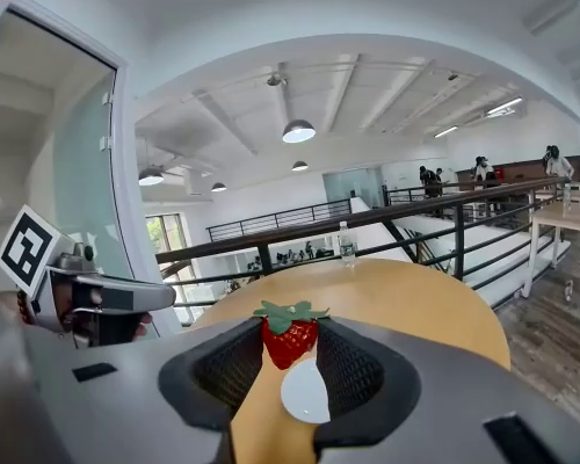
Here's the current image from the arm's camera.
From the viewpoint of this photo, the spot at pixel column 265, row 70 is 2.0 m away.
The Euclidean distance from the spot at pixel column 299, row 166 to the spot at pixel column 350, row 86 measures 2.6 m.
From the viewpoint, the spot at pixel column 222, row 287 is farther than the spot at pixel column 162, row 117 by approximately 2.0 m.
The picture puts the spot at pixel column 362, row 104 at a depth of 3.9 m.
